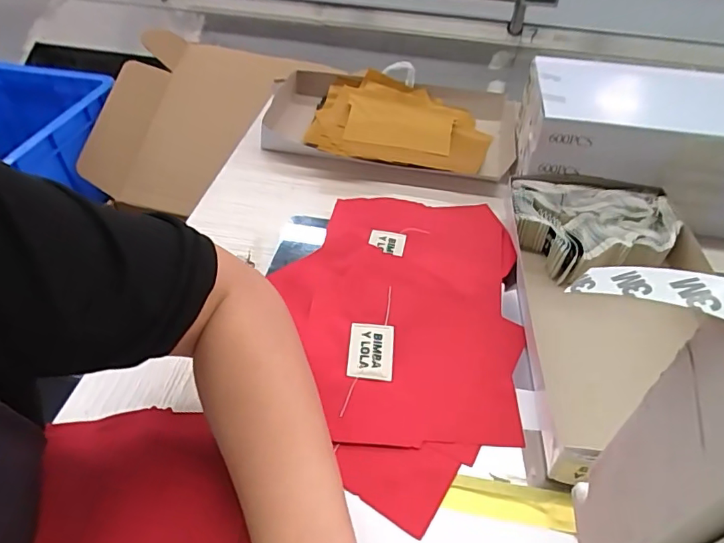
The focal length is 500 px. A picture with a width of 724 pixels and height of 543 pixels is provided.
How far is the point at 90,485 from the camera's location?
0.322 m

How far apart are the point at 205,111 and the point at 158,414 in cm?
69.9

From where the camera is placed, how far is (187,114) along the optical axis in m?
0.922

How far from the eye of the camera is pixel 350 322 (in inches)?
16.49

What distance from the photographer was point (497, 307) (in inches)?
17.61

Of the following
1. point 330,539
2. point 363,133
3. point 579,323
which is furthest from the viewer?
point 363,133

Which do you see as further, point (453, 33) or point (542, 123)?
point (453, 33)

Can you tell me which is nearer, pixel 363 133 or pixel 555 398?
pixel 555 398

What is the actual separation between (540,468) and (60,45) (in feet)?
3.946

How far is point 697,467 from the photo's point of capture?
0.129m

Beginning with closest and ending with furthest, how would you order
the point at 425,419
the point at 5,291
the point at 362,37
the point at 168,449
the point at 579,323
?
the point at 5,291 < the point at 168,449 < the point at 425,419 < the point at 579,323 < the point at 362,37

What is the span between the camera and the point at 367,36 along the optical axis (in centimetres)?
108.1

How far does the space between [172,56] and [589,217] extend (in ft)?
2.435

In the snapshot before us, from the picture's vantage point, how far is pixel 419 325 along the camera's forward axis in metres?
0.432

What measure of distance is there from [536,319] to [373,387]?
0.584 ft

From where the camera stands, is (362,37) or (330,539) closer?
(330,539)

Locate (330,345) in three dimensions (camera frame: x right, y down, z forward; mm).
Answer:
(-26, 60, 405)

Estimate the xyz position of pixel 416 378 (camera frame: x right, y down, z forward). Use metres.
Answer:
(0.043, 0.084, 0.391)

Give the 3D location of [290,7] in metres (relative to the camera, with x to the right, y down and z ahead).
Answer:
(-0.161, -0.589, 1.112)

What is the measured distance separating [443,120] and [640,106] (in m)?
0.241

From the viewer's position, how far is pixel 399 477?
0.335 m

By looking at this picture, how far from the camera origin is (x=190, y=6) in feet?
3.480

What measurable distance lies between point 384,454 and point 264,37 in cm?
97.1
